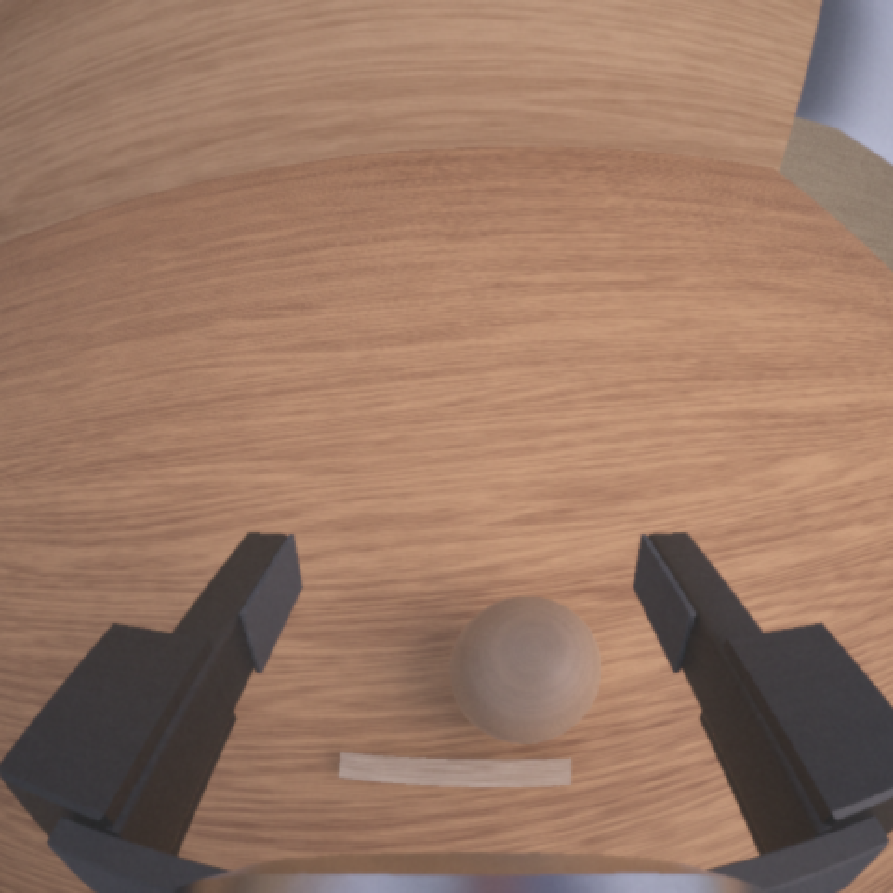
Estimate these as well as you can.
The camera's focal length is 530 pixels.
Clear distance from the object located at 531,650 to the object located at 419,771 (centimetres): 1.0 centimeters
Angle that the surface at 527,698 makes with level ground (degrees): 35 deg
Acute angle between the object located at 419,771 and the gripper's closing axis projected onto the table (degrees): 1 deg
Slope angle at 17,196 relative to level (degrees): 90 deg
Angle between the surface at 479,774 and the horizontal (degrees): 0 deg
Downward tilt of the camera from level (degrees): 51 deg
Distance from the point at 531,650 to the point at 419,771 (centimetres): 6.8 centimeters
